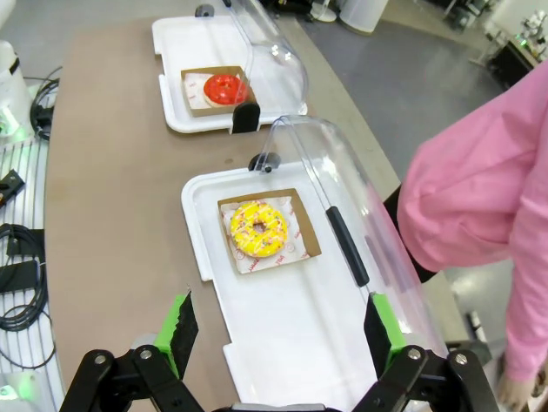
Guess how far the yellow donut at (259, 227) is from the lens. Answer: The camera is 498 mm from the yellow donut at (259, 227).
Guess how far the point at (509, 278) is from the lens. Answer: The camera is 1852 mm from the point at (509, 278).
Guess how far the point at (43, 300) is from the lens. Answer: The camera is 494 mm from the point at (43, 300).
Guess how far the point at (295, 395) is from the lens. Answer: The camera is 408 mm from the point at (295, 395).
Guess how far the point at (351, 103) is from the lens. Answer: The camera is 2255 mm from the point at (351, 103).
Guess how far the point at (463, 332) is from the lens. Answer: The camera is 1541 mm from the point at (463, 332).
